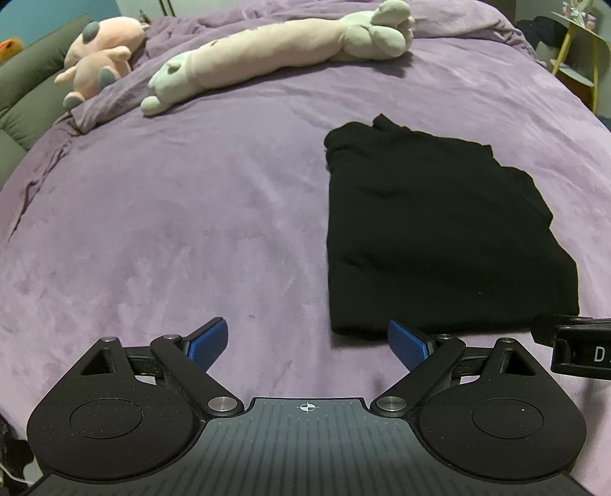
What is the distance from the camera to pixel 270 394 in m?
0.197

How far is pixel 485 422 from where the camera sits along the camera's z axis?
0.154 feet

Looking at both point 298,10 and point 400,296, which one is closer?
point 400,296

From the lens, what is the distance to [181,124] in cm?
50.6

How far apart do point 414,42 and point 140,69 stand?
0.820 meters

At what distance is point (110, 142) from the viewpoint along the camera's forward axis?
568mm

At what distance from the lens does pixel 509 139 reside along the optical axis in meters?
0.324

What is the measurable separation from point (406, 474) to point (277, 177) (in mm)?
341

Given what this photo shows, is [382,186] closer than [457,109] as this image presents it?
Yes

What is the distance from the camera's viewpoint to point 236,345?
0.227 m

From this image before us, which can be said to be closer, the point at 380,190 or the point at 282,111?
the point at 380,190

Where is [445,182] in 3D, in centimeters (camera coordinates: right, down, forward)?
(13.7, -6.8, 25.0)

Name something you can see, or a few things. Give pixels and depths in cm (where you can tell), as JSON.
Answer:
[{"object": "black garment", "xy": [439, 237], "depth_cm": 21.6}, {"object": "purple bedspread", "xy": [172, 229], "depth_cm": 32.6}, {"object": "grey headboard cushion", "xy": [23, 92]}, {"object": "pink plush", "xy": [99, 57], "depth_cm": 60.9}]

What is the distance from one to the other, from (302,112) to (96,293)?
1.355 ft

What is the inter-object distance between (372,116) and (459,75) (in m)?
0.285

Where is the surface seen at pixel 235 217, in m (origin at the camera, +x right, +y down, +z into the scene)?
(-0.082, -0.040, 0.318)

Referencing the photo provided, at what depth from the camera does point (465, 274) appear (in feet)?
0.655

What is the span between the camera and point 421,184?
0.830ft
